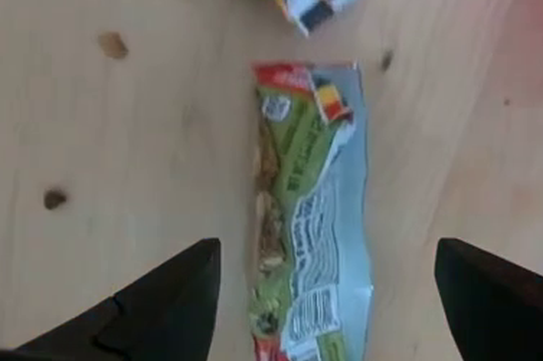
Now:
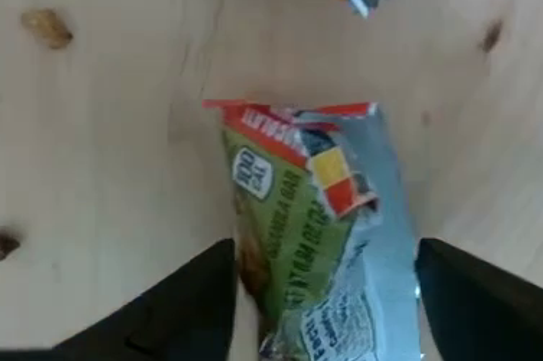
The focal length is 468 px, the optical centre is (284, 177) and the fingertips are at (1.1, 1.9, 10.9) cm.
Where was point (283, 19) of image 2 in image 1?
[258, 47]
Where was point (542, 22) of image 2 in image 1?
[416, 51]
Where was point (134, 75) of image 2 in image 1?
[164, 79]
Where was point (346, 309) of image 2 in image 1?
[321, 230]
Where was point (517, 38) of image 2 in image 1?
[402, 62]
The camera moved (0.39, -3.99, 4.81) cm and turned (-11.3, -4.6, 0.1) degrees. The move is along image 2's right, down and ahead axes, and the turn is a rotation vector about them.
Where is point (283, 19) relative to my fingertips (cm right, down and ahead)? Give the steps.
In image 1: (258, 47)
Lens distortion: small
Without the rotation = (258, 47) rotated by (11.3, 4.6, -0.1) degrees = (295, -59)
Shift in y = -59 - 19 = -78 px
Pixels from centre = -59 - 177 = -236 px
Depth = (focal length * move down - pixels from centre * move ahead) / shift = (468 * (-3.99) - (-236) * 4.81) / (-78) = (-1867.32 - (-1135.16)) / (-78) = -732.16 / (-78) = 9.4 cm
Right of the camera = (x - centre x) * depth / focal length = (283 - 284) * 9.4 / 468 = 0.0 cm
Down from the camera = (y - centre y) * depth / focal length = (19 - 177) * 9.4 / 468 = -3.2 cm
Offset = (right, down, depth) - fingertips = (0.0, -3.2, 9.4) - (1.1, 1.9, 10.9) = (-1.1, -5.1, -1.5) cm
Between the fingers? no
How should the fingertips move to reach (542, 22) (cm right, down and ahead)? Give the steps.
In image 1: (416, 51)
Lens distortion: small
Without the rotation = (416, 51) rotated by (11.3, 4.6, -0.1) degrees = (470, -61)
Shift in y = -61 - 22 = -83 px
Pixels from centre = -61 - 177 = -238 px
Depth = (focal length * move down - pixels from centre * move ahead) / shift = (468 * (-3.99) - (-238) * 4.81) / (-83) = (-1867.32 - (-1144.78)) / (-83) = -722.54 / (-83) = 8.7 cm
Right of the camera = (x - centre x) * depth / focal length = (542 - 284) * 8.7 / 468 = 4.8 cm
Down from the camera = (y - centre y) * depth / focal length = (22 - 177) * 8.7 / 468 = -2.9 cm
Offset = (right, down, depth) - fingertips = (4.8, -2.9, 8.7) - (1.1, 1.9, 10.9) = (3.7, -4.8, -2.2) cm
Between the fingers? no
